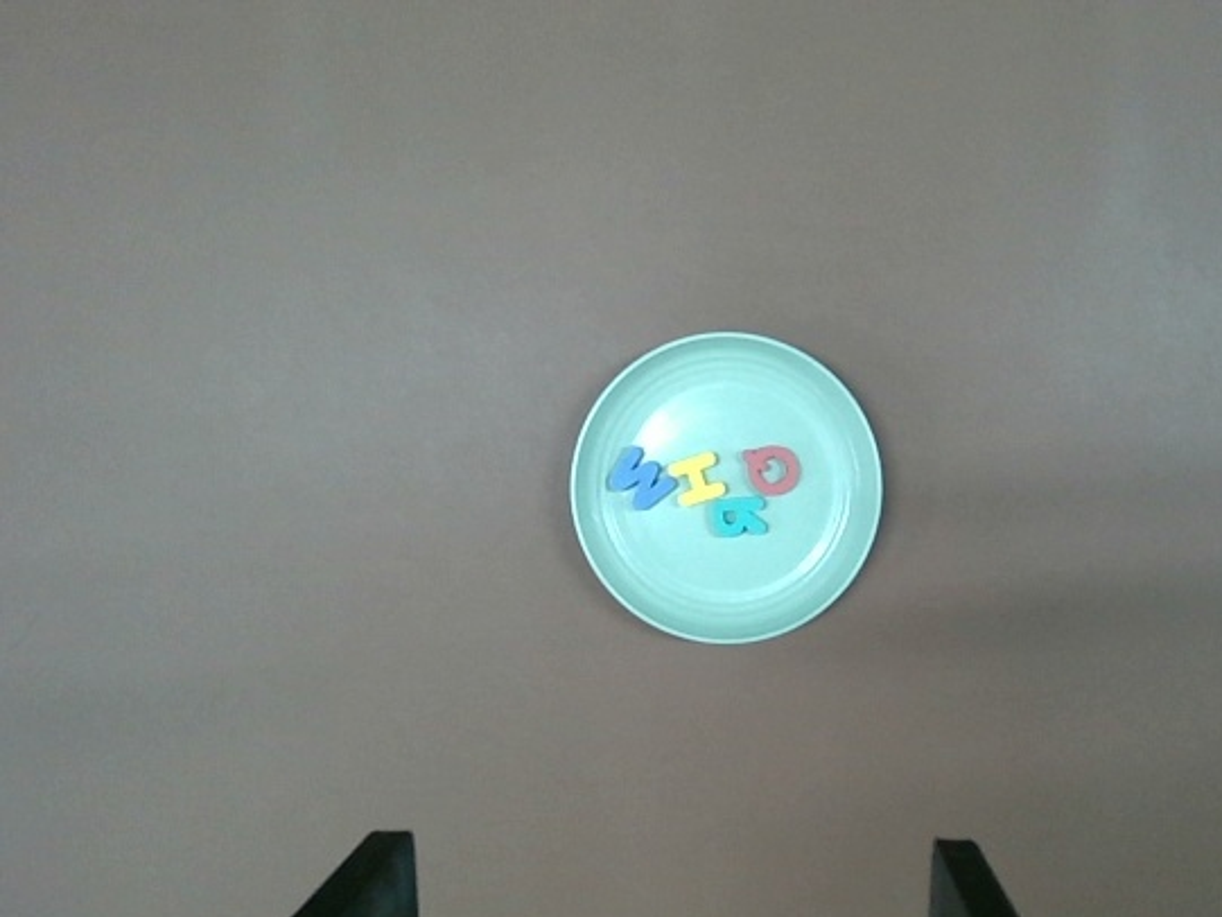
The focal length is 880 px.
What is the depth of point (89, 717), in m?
0.60
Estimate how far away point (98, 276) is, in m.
0.56
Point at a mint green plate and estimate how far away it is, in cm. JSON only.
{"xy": [730, 552], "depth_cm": 58.6}
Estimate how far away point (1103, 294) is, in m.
0.57
